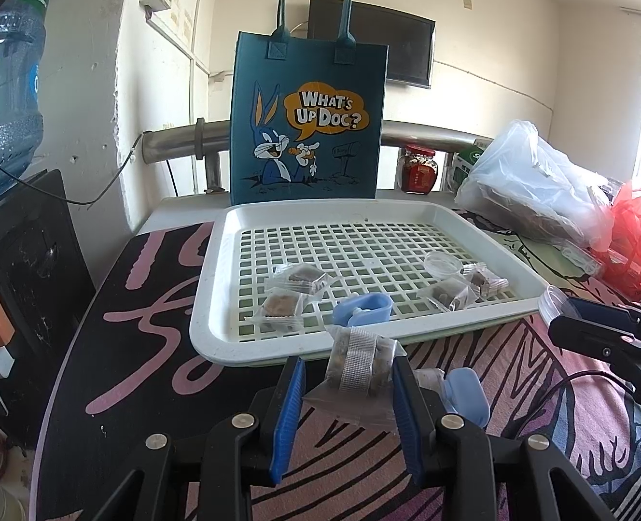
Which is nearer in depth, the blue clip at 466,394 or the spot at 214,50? the blue clip at 466,394
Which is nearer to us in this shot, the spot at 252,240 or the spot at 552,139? the spot at 252,240
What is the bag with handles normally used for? It is normally used for carrying things such as gifts or shopping.
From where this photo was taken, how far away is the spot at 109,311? 22.6 centimeters
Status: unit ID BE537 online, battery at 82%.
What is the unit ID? The unit ID is BE537.
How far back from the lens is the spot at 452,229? 37.6 centimeters
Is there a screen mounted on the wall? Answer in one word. Yes
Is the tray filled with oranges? No, the tray holds a few small clear packets and a blue item, not oranges.
